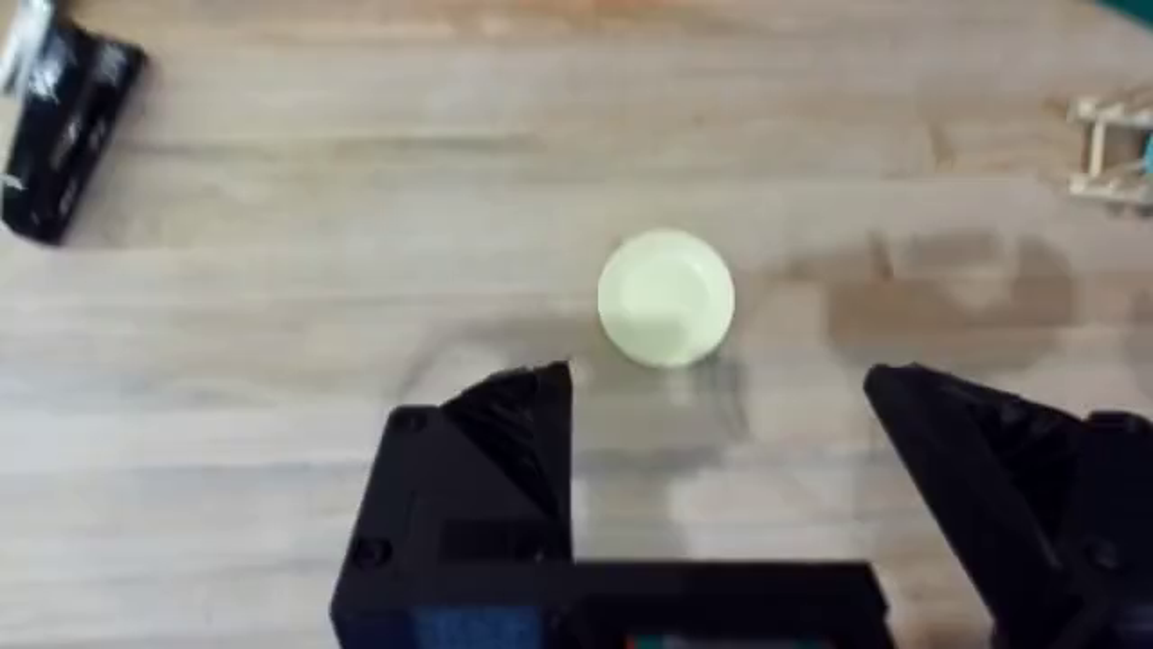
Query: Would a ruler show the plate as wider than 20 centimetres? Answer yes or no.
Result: no
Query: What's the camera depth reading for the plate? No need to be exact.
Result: Around 56 centimetres.
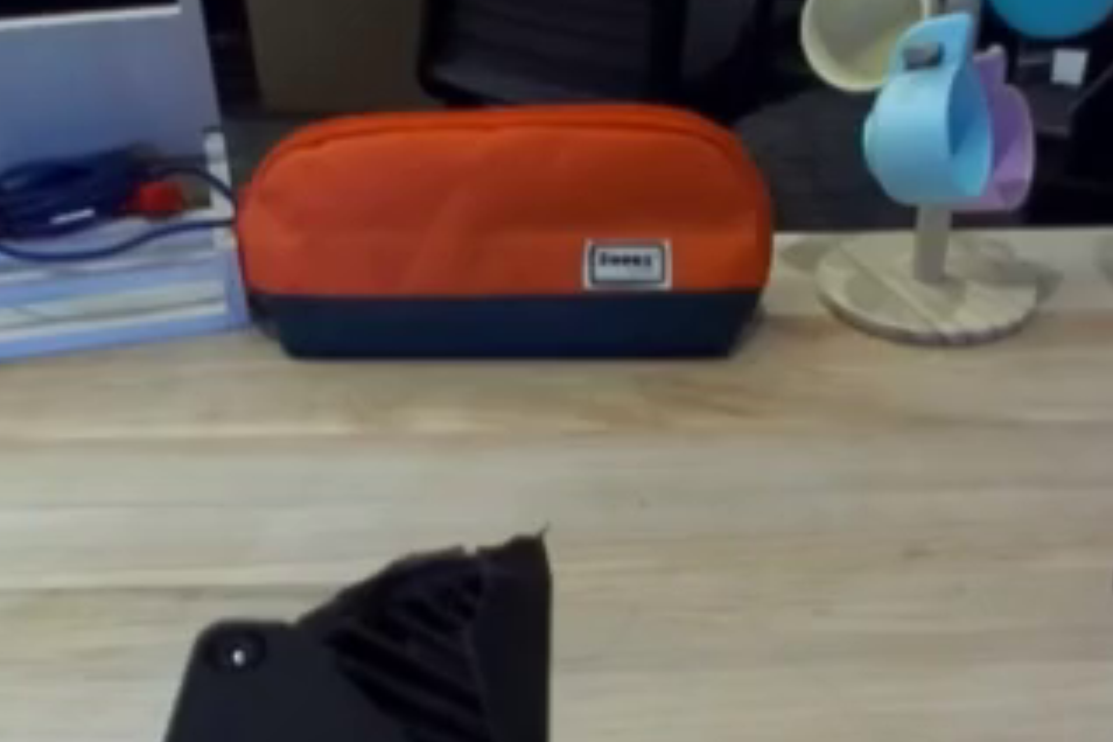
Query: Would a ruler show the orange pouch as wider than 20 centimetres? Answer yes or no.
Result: no
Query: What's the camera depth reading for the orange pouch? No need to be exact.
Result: Around 54 centimetres.
